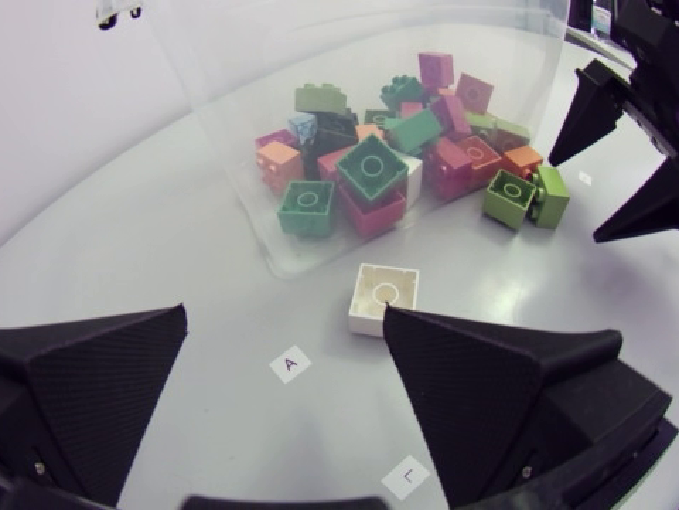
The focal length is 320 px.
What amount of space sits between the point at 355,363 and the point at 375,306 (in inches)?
1.23

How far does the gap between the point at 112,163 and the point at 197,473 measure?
385 millimetres

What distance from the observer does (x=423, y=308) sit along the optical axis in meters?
0.18

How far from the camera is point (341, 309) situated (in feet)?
0.59

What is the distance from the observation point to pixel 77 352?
42 mm

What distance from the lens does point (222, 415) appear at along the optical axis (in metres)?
0.14

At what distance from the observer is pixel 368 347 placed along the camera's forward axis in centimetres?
16.5

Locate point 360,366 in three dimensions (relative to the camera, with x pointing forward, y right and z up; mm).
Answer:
(158, 12, -57)

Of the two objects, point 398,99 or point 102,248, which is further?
point 102,248

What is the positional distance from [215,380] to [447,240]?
0.540ft

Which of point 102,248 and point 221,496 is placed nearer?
point 221,496

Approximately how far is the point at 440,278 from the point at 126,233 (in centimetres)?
25.6

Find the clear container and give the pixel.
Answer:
[268,85]

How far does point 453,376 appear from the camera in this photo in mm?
68

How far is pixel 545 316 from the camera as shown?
0.16 m

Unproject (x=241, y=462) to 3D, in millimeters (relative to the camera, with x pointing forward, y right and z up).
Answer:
(128, -43, -103)

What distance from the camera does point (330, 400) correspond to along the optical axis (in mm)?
148

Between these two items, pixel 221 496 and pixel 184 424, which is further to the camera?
pixel 184 424

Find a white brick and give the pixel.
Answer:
(384, 295)
